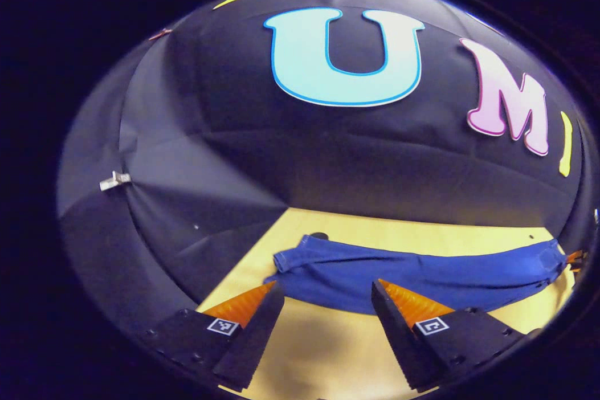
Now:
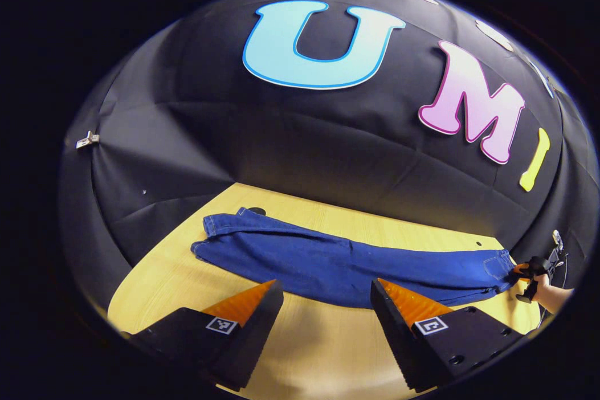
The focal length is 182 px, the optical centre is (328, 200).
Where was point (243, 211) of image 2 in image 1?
[306, 239]
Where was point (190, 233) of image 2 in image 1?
[256, 266]
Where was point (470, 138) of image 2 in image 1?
[515, 136]
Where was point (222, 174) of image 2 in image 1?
[274, 201]
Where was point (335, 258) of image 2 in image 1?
[407, 275]
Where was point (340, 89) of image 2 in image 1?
[389, 103]
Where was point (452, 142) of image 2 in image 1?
[500, 143]
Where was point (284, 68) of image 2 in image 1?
[325, 86]
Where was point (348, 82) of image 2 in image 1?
[396, 95]
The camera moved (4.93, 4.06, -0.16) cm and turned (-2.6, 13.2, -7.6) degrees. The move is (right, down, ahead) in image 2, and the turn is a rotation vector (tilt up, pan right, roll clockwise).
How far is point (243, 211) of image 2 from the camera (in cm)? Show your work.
Same point in image 1: (306, 239)
Lens distortion: too large to triangulate
Estimated depth: about 41.4 cm
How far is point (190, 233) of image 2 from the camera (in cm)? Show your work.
Same point in image 1: (256, 266)
Lens distortion: too large to triangulate
Estimated depth: about 31.4 cm
